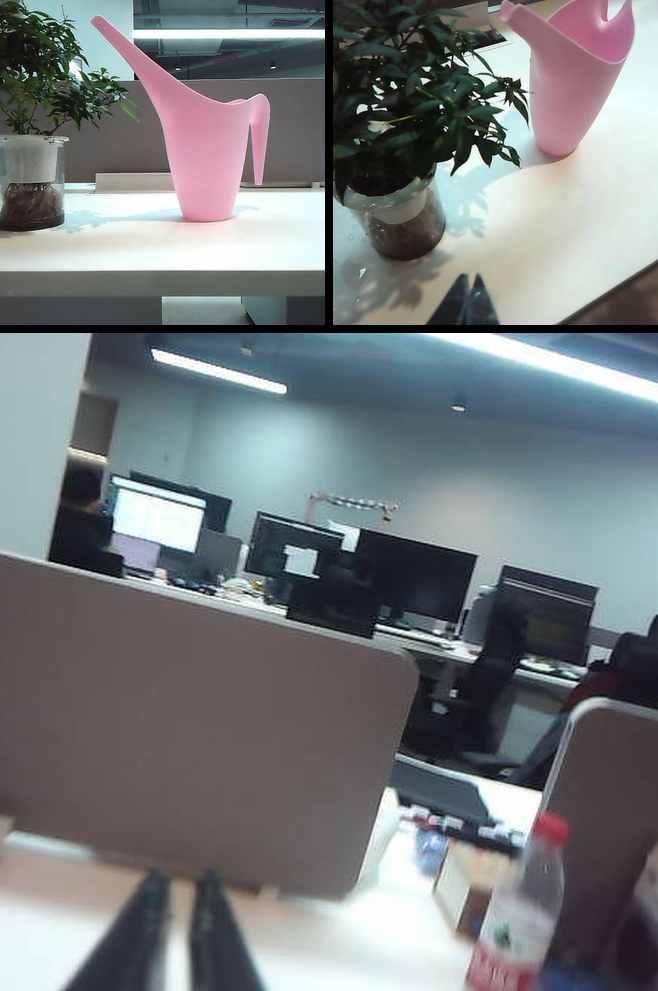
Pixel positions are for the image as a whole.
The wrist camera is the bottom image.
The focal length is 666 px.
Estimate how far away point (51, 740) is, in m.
0.793
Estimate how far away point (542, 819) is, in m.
0.727
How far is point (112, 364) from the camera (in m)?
6.025
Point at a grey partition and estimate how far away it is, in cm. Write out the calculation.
Position in the image: (65, 712)
Opposite edges: (35, 831), (96, 577)
Span in the image = √((96 - 35)² + (831 - 577)²) = 261 px
Physical span ≈ 32.3 cm
Distance from the camera = focal length · physical span / span in the image = 666 · 32.3 / 261 = 82.4 cm
